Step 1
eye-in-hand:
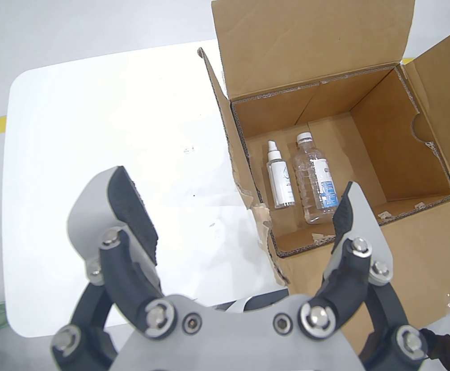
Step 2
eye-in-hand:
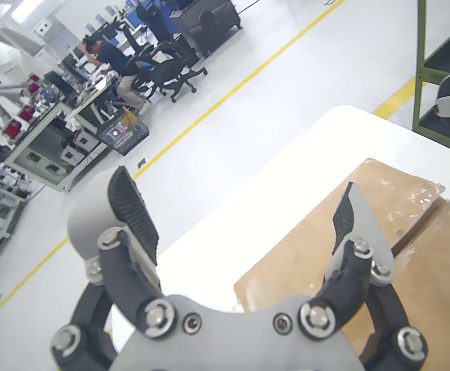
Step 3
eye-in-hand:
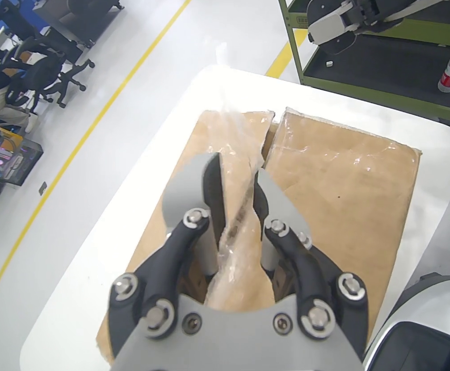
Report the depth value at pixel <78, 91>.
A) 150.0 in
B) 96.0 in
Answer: B
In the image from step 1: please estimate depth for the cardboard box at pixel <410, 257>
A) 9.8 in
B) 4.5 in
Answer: A
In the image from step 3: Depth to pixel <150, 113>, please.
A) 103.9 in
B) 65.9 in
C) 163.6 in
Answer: B
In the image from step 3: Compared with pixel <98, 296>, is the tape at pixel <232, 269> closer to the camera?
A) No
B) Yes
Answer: B
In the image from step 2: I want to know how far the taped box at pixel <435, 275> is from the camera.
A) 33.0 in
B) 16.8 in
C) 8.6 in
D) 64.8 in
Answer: C
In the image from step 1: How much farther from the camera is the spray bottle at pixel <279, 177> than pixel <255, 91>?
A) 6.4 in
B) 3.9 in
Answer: B
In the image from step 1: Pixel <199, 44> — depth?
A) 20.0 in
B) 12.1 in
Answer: A
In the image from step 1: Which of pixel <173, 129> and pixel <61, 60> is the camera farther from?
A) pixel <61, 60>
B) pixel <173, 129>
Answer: A
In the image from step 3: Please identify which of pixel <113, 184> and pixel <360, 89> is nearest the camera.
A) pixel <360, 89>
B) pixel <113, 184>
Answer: A
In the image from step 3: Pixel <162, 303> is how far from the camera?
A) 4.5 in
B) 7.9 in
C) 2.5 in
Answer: C
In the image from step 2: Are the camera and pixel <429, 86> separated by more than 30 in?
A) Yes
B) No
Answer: A
